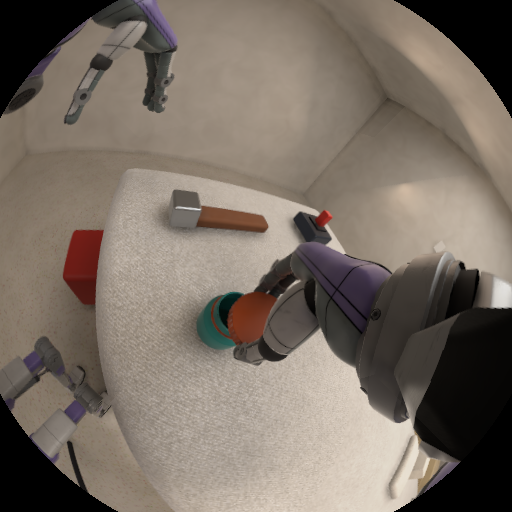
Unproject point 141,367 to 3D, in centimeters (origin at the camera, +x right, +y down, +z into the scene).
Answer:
(-16.9, 16.4, 18.2)

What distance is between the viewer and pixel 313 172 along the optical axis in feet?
10.211

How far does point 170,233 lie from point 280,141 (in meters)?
2.687

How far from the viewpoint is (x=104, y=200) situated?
1075 mm

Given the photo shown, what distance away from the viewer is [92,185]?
105.6 centimetres

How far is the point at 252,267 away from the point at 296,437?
0.405 m

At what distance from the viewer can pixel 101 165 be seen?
1.222 m

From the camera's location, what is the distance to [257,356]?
0.112 m

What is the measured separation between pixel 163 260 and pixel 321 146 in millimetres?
3311

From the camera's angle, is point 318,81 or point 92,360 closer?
point 92,360

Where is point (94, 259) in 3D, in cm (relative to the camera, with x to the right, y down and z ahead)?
(-73.8, 1.6, 56.0)

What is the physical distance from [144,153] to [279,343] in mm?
2609

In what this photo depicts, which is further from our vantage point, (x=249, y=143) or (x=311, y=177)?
(x=311, y=177)

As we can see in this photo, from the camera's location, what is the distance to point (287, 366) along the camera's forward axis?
307 millimetres

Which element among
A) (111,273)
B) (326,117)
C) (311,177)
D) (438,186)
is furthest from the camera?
(311,177)

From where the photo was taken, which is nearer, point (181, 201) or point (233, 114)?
point (181, 201)

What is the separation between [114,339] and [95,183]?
1.821 meters

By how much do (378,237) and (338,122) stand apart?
6.849 feet

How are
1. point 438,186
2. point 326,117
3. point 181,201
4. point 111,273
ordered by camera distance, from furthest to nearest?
point 326,117, point 438,186, point 181,201, point 111,273

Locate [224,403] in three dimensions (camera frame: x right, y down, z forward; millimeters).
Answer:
(-51, 238, 209)

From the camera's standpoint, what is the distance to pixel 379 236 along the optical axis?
7.656 ft

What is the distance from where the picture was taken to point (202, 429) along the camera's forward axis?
0.163 meters

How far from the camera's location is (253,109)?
1744 mm
